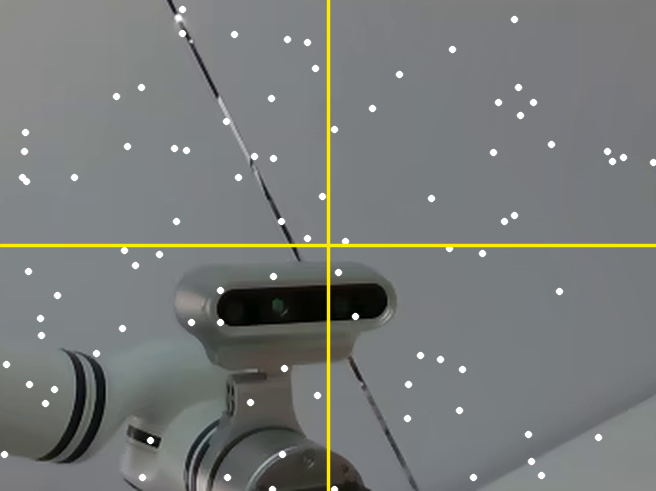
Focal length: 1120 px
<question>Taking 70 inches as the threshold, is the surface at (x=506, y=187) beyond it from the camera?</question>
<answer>no</answer>
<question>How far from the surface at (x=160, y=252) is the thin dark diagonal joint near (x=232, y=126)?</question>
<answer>approx. 4.5 inches</answer>
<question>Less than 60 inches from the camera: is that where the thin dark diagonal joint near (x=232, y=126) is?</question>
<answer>yes</answer>
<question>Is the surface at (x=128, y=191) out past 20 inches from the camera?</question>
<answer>yes</answer>
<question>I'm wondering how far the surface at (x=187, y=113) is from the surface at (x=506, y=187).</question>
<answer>approx. 10.2 inches</answer>
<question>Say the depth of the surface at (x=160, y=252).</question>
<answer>approx. 34.5 inches</answer>
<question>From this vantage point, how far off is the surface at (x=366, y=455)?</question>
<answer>approx. 35.4 inches</answer>
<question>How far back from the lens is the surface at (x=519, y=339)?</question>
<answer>approx. 35.7 inches</answer>
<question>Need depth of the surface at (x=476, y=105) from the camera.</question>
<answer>approx. 35.2 inches</answer>
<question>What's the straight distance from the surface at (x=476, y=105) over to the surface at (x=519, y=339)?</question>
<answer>approx. 7.5 inches</answer>
